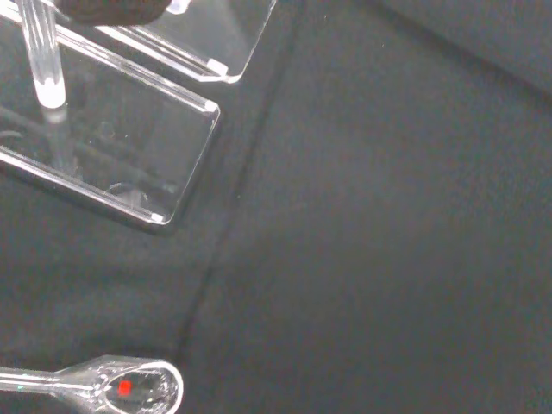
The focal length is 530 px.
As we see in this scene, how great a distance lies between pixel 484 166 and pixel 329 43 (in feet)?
0.543

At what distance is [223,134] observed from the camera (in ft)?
1.241

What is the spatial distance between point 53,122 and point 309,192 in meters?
0.179

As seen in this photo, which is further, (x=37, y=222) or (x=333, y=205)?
(x=333, y=205)

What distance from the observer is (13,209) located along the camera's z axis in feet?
1.056

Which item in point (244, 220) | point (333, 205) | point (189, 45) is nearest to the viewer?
point (189, 45)

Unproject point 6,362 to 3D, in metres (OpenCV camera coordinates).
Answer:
(-0.154, 0.088, 0.301)

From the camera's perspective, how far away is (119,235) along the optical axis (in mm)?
338

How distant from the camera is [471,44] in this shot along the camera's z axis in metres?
0.477

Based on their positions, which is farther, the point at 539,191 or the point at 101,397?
the point at 539,191

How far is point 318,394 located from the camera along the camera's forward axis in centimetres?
35.3

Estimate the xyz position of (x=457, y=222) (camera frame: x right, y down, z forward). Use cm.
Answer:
(14.3, 1.2, 42.4)

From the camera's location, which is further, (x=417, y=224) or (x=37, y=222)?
(x=417, y=224)

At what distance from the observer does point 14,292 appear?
31.1 cm

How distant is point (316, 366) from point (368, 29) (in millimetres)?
276

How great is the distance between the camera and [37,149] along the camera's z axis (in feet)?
1.097

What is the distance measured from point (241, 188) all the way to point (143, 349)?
0.410 feet

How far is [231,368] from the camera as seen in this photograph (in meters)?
0.339

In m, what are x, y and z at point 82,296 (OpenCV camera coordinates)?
(-0.119, 0.054, 0.322)

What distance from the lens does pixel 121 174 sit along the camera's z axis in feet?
1.138

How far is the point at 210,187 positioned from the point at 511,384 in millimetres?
271

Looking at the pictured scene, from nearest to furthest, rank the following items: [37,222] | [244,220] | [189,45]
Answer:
[189,45] < [37,222] < [244,220]

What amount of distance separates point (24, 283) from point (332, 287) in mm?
198
